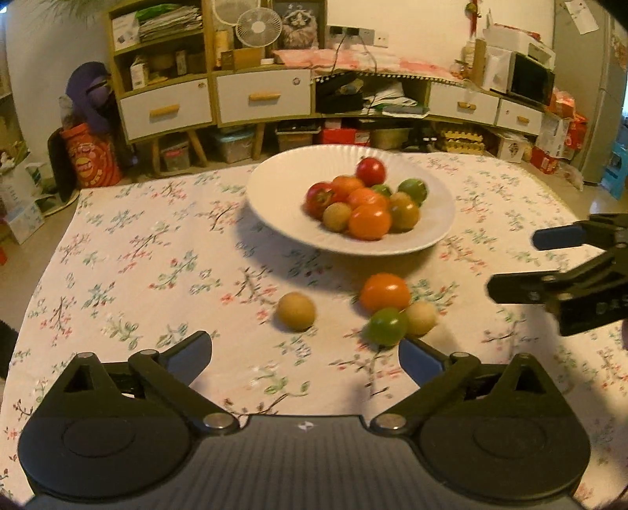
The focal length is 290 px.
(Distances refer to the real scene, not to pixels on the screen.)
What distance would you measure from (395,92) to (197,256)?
1248mm

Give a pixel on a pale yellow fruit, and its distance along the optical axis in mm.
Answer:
(422, 318), 196 mm

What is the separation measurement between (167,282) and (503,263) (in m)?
0.330

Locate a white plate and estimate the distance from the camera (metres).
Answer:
(275, 188), 0.294 metres

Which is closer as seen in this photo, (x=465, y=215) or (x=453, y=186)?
(x=465, y=215)

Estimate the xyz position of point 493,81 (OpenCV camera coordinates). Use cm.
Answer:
(98.7, -97.8, 105.4)

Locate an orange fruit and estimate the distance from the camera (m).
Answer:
[385, 292], 0.207 m

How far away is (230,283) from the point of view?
0.243 m

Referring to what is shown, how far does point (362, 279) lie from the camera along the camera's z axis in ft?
0.808

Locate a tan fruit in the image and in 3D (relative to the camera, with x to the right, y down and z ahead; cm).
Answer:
(296, 311), at (-0.6, 3.0, 20.2)

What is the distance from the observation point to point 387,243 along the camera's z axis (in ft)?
0.765

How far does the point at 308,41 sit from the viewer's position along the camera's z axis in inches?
41.03

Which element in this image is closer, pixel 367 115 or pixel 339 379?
pixel 339 379

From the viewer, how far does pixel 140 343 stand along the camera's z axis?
0.196 meters

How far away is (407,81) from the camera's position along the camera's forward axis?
3.577 ft

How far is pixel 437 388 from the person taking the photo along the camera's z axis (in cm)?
7.0

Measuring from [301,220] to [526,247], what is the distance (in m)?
0.265

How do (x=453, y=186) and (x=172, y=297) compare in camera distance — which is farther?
(x=453, y=186)

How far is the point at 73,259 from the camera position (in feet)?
0.860

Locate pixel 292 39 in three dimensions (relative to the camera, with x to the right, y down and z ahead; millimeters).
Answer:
(-57, -1033, 1023)

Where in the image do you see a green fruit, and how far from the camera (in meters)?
(386, 326), 0.190 meters

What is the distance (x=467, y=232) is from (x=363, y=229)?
147 mm
